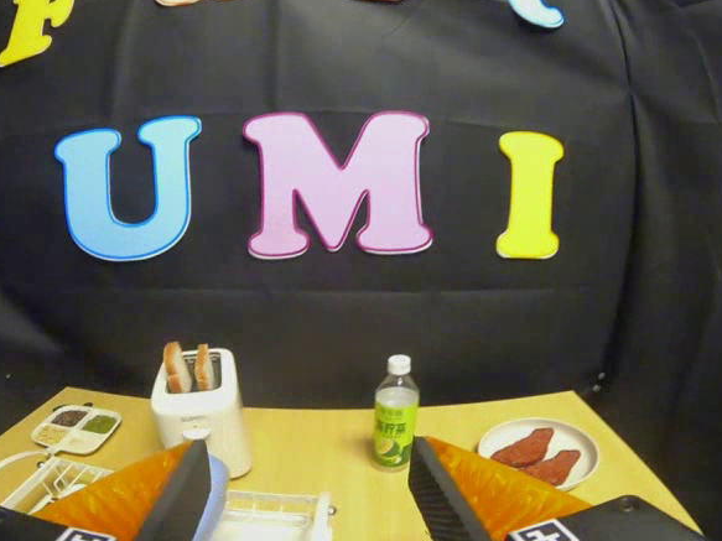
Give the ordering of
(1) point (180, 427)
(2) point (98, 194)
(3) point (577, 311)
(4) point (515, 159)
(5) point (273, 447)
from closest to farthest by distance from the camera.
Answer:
1. (1) point (180, 427)
2. (5) point (273, 447)
3. (2) point (98, 194)
4. (4) point (515, 159)
5. (3) point (577, 311)

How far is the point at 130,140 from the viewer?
2.193 ft

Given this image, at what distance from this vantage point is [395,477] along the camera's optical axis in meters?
0.532

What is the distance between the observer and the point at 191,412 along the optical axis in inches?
18.27

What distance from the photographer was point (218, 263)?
74.3 centimetres

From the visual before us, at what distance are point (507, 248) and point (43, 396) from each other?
119.4 centimetres

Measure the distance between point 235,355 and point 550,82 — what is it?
977 millimetres

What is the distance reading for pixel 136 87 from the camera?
2.118 feet

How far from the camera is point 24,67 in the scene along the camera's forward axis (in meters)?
0.581

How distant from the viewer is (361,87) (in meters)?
0.711

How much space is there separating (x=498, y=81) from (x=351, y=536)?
3.128ft

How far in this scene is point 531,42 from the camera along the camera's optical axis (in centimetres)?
72.9

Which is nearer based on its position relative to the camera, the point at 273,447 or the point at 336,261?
the point at 273,447

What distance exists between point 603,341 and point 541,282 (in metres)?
0.307

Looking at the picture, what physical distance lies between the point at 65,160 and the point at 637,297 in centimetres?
136.9

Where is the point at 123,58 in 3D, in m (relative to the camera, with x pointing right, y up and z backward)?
(-0.473, 0.515, -0.623)

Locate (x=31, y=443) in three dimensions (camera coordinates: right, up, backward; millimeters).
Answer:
(-597, -371, -495)

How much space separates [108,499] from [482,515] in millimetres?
102

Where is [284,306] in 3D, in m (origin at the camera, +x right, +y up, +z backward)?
(-0.148, -0.080, -0.775)

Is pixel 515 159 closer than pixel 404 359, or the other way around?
pixel 404 359

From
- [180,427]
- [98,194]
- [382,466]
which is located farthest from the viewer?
[98,194]

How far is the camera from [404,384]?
52.5 cm

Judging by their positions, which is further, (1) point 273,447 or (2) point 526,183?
(2) point 526,183
